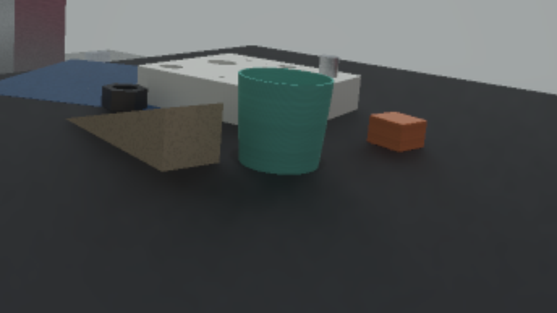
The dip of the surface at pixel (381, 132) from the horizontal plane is 90 degrees.
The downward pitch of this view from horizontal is 16 degrees.
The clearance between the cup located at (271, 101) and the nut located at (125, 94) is 0.15 m.
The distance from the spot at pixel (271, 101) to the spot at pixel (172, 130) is 0.07 m.
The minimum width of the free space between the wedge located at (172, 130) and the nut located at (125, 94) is 0.01 m.
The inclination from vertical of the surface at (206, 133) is 0 degrees.
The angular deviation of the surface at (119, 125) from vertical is 0 degrees.
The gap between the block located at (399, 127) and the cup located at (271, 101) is 0.08 m.
